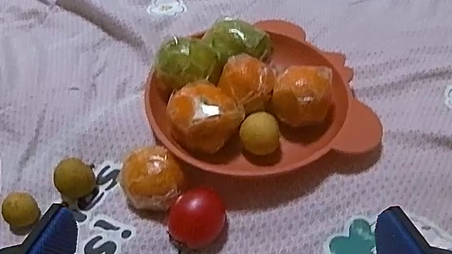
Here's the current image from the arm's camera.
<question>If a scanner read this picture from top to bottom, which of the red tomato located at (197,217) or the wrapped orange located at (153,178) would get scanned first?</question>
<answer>the wrapped orange</answer>
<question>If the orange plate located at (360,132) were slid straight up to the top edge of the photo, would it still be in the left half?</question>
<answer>no</answer>
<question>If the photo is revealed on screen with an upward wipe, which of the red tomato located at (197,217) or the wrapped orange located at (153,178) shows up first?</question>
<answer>the red tomato</answer>
